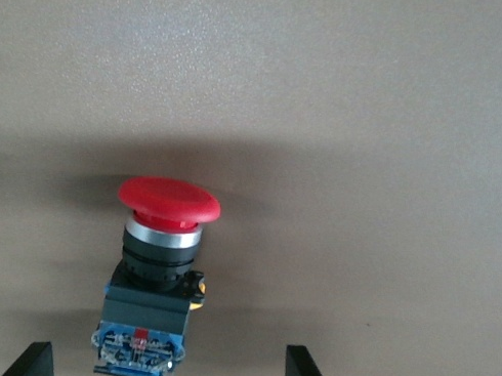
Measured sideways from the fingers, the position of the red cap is 0.1 centimetres to the left.
